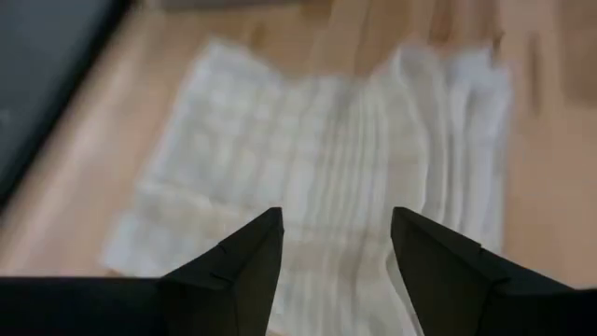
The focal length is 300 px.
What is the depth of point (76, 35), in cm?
37.1
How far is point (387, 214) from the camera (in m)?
0.24
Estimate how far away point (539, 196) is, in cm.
22.4
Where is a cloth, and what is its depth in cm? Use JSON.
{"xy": [334, 147], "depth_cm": 26.7}
